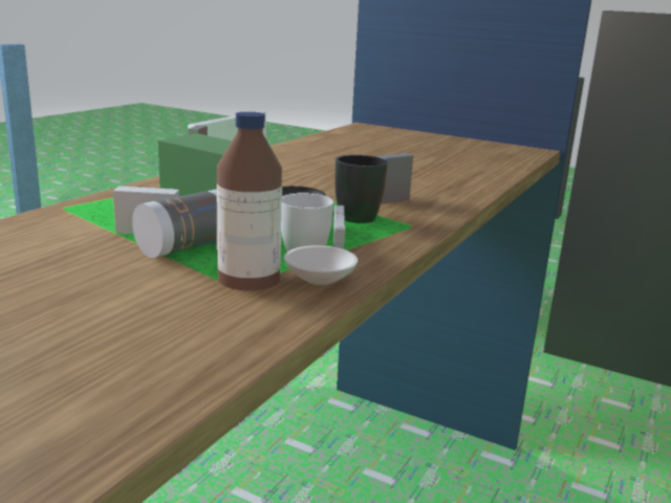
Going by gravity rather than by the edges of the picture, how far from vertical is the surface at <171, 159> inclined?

0°.

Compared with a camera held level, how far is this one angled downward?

20°.

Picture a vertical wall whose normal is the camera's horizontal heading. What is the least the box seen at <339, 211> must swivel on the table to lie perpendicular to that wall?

1°.

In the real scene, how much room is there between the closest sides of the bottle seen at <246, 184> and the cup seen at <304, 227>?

4.6 cm.

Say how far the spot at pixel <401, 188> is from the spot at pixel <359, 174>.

16.3 cm.

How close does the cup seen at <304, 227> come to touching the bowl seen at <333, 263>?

2.2 cm.

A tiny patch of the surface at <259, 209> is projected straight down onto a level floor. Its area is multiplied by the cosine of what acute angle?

90°.

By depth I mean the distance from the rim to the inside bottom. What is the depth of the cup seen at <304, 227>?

5.8 cm.

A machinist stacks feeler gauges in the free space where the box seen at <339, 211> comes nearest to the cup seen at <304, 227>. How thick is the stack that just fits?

0.8 cm.

